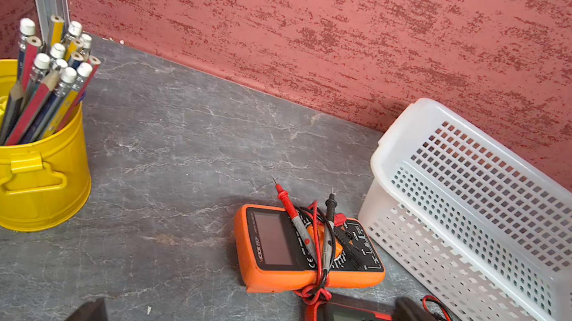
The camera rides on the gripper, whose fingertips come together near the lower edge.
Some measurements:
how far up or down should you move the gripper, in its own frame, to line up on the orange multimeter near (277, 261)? Down 5.0 inches.
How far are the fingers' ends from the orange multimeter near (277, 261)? 7.6 inches.
